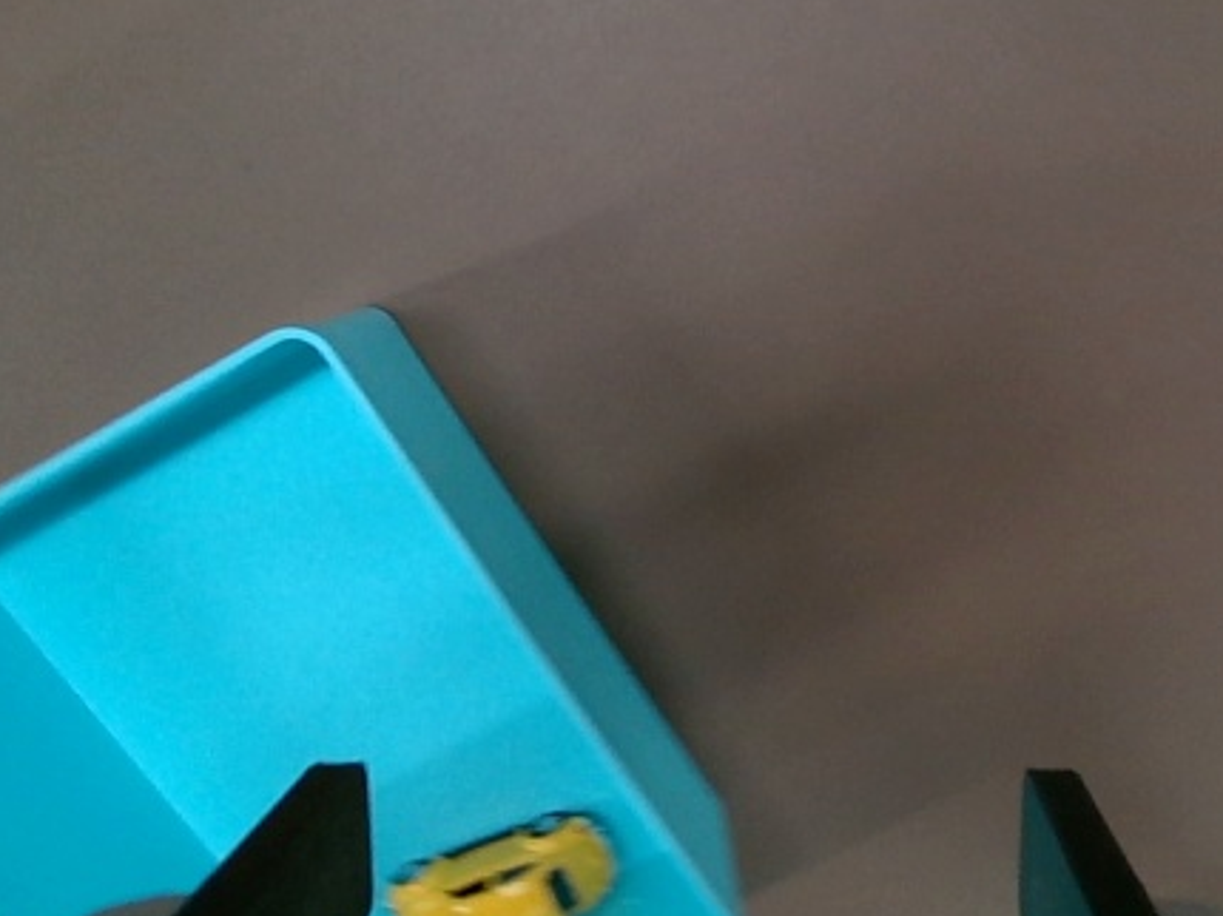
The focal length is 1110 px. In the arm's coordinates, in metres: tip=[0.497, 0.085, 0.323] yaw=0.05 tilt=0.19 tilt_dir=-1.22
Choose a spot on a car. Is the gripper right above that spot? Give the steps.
Car: pixel (493, 897)
Spot straight below the gripper: (702, 311)
Offset right in the picture ≈ -0.106 m
Offset up in the picture ≈ -0.259 m
Picture right, in the arm's axes = (cos(yaw), sin(yaw)) = (cos(0.05), sin(0.05)) = (0.999, 0.050)
Picture up, in the arm's axes = (-sin(yaw), cos(yaw)) = (-0.050, 0.999)
Move = offset right * picture right + offset up * picture up = -0.106 * (0.999, 0.050) + (-0.259) * (-0.050, 0.999) = (-0.093, -0.264) m
New position = tip + move = (0.497, 0.085) + (-0.093, -0.264) = (0.404, -0.179) m
Distance to move = sqrt((-0.093)^2 + (-0.264)^2) = 0.280 m
Lined up (within 0.02 m)? 0.280 >= 0.02, so no
